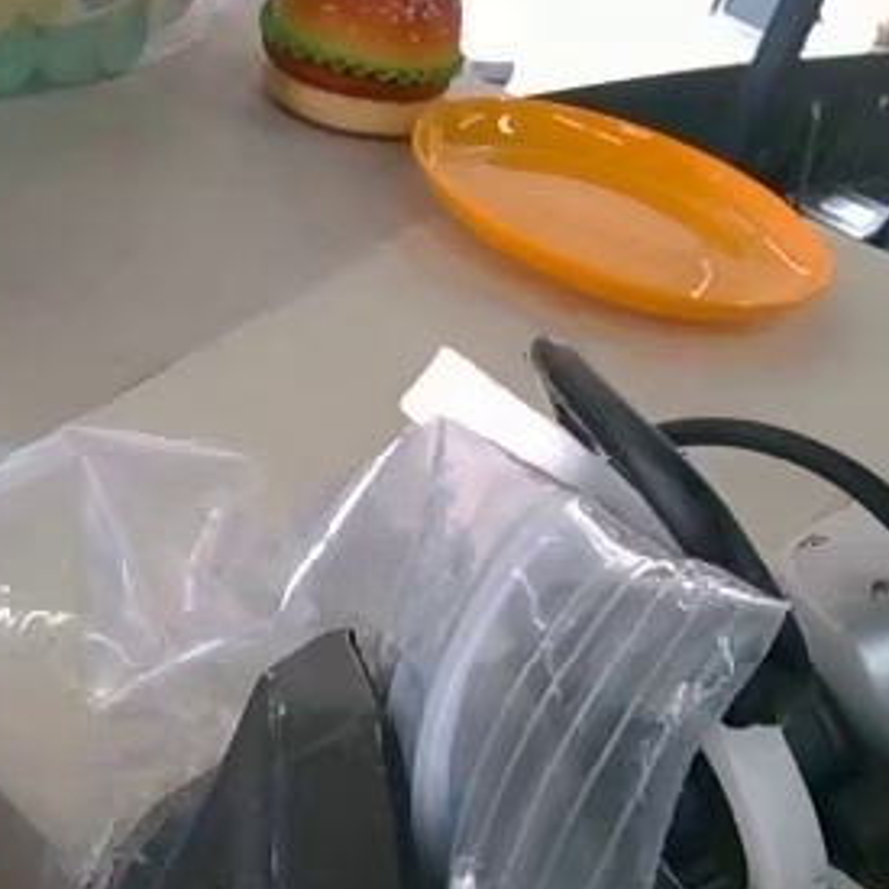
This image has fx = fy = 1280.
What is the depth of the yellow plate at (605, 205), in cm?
55.3
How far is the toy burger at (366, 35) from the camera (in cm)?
58.5
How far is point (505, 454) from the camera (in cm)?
9.6
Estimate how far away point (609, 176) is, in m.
0.59
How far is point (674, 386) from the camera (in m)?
0.47
